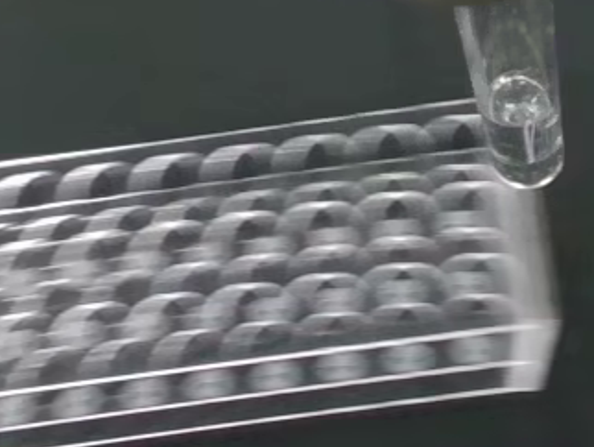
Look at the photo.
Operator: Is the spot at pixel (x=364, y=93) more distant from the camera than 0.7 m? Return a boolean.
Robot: false
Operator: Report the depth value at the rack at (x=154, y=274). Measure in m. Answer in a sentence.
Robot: From the lens, the rack at (x=154, y=274) is about 0.436 m away.
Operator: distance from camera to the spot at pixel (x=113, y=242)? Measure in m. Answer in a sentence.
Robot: The distance from the camera to the spot at pixel (x=113, y=242) is 0.443 m.
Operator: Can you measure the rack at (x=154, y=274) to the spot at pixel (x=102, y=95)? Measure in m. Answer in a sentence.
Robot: The segment joining the rack at (x=154, y=274) and the spot at pixel (x=102, y=95) has a length of 0.088 m.
